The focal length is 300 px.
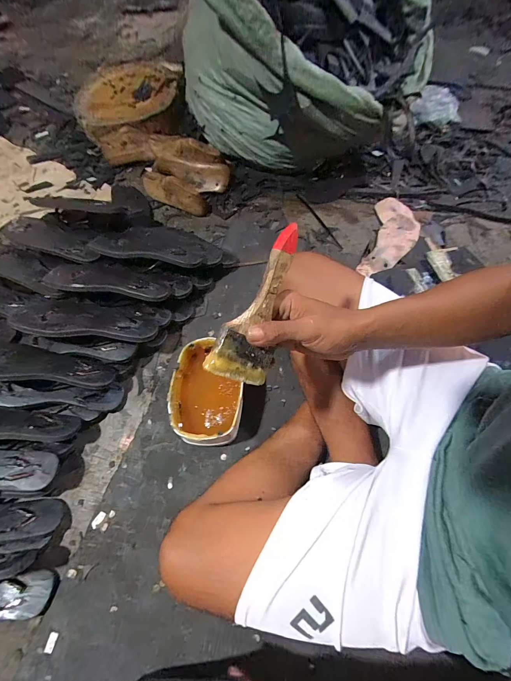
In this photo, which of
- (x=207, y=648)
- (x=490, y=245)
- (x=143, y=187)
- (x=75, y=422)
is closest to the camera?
(x=207, y=648)

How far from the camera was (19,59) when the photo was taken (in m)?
1.13

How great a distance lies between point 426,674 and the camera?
1.454 ft

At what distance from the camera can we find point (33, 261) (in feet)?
2.19

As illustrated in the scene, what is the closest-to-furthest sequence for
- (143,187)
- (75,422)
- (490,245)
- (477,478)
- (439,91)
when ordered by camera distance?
(477,478), (75,422), (490,245), (143,187), (439,91)

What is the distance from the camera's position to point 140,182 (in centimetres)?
90.6

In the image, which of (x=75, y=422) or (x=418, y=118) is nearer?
(x=75, y=422)

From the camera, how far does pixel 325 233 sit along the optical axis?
0.82m

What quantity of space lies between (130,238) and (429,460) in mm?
698

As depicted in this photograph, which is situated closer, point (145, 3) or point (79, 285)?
point (79, 285)

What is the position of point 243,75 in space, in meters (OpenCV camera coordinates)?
(-0.026, -0.580, 0.660)

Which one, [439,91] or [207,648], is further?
[439,91]

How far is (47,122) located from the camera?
0.97 m

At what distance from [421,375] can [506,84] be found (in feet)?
5.34

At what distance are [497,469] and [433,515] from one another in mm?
126

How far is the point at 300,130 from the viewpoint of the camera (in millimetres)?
761

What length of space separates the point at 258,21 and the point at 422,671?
1088 millimetres

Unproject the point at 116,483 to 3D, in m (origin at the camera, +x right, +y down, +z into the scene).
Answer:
(-0.262, 0.270, 0.564)

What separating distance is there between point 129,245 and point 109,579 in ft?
2.07

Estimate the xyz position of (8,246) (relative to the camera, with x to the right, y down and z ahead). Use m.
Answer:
(-0.569, -0.217, 0.693)

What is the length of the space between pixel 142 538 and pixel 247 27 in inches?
37.01

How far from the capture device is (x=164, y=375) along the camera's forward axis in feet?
2.18

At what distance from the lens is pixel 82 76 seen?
1.13 metres
